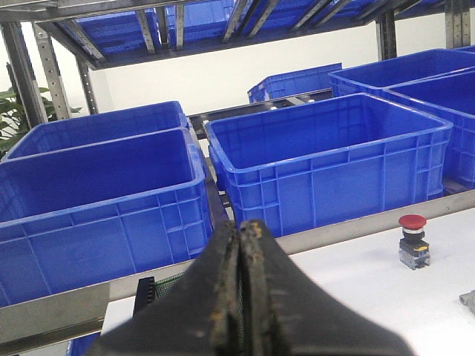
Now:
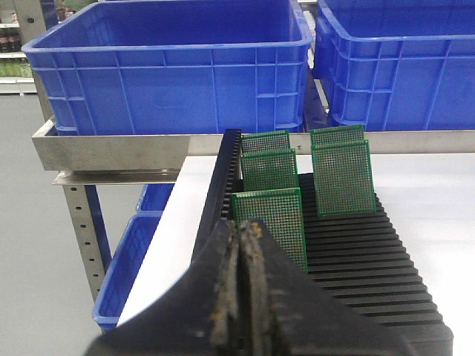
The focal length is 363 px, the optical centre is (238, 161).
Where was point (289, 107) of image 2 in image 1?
[198, 234]
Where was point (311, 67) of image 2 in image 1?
[215, 180]
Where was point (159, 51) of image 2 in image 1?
[66, 215]
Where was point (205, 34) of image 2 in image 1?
[112, 171]
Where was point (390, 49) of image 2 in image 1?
[267, 173]
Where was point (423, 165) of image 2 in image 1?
[320, 260]
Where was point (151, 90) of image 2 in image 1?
[63, 249]
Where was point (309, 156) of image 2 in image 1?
hidden
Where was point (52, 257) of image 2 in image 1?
out of view
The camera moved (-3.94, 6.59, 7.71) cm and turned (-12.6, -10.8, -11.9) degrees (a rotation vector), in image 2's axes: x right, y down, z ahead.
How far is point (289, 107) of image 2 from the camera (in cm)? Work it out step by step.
Match in image 1: (198, 234)
Lens distortion: small
Without the rotation = (198, 234) rotated by (12.6, 10.8, 11.9) degrees = (261, 151)
Shift in y = 151 - 107 = 44 px
Pixels from centre = 151 - 161 = -10 px
Depth = (focal length × move down - pixels from centre × move ahead) / shift = (363 × 6.59 - (-10) × 7.71) / 44 = (2392.17 - (-77.1)) / 44 = 2469.27 / 44 = 56.1 cm
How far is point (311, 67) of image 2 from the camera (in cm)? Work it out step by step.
Match in image 1: (215, 180)
Lens distortion: small
Without the rotation = (215, 180) rotated by (12.6, 10.8, 11.9) degrees = (289, 102)
Shift in y = 102 - 67 = 35 px
Pixels from centre = 102 - 161 = -59 px
Depth = (focal length × move down - pixels from centre × move ahead) / shift = (363 × 6.59 - (-59) × 7.71) / 35 = (2392.17 - (-454.89)) / 35 = 2847.06 / 35 = 81.3 cm
